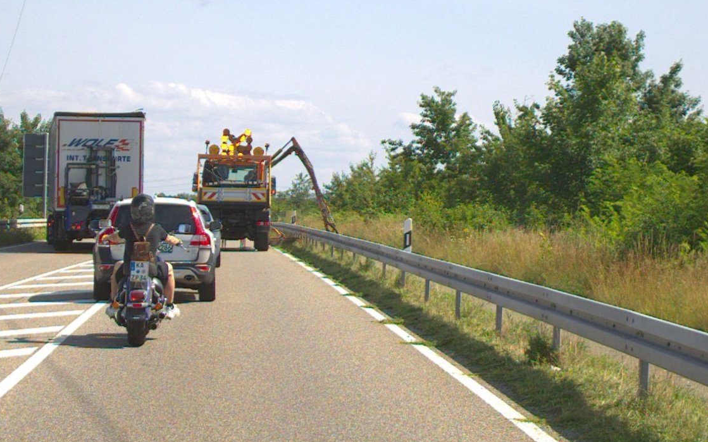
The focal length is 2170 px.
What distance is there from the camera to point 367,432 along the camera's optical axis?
564 inches

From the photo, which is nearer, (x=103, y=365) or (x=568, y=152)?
(x=103, y=365)

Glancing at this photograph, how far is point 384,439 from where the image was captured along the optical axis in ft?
45.7

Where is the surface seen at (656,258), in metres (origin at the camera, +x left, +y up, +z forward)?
(-4.93, -0.60, 35.58)

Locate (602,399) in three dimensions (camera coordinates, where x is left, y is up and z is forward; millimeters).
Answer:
(-1818, -1297, 15913)

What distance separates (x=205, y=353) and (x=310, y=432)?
7133 millimetres

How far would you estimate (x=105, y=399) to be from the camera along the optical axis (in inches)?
647

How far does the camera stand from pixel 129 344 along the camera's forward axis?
22.4 metres

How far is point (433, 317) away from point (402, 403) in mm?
11057

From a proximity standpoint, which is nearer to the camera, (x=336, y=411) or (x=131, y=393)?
(x=336, y=411)

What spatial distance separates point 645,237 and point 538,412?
73.8 ft

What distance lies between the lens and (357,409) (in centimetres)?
1582

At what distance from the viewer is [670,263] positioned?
32379 millimetres

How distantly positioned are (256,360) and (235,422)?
222 inches

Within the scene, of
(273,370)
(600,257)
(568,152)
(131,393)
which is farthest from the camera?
(568,152)

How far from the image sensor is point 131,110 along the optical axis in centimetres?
6194

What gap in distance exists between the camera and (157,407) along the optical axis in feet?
52.0

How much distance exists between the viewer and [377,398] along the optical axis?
16700 mm

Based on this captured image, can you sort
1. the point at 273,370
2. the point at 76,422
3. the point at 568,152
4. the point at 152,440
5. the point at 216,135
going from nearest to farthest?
the point at 152,440, the point at 76,422, the point at 273,370, the point at 216,135, the point at 568,152

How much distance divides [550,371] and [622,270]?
16026mm

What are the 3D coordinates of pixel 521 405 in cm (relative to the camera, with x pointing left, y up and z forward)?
(-125, -137, 1625)

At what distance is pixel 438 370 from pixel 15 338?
5535mm

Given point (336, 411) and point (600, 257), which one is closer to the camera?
point (336, 411)
